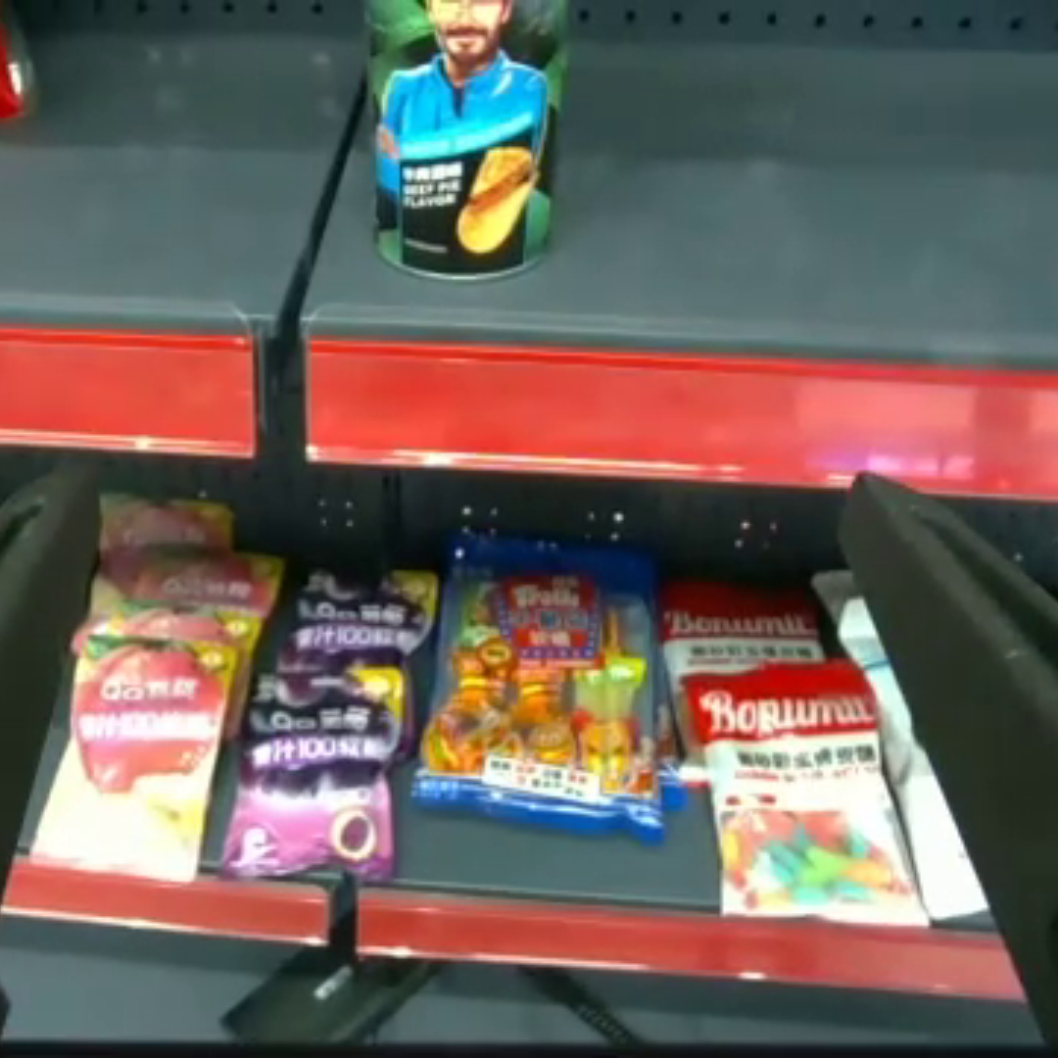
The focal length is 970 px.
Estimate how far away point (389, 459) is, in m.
0.323
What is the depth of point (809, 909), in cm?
59.7
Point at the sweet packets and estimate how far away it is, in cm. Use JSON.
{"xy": [539, 692], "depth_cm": 66.9}
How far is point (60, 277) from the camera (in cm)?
34.3
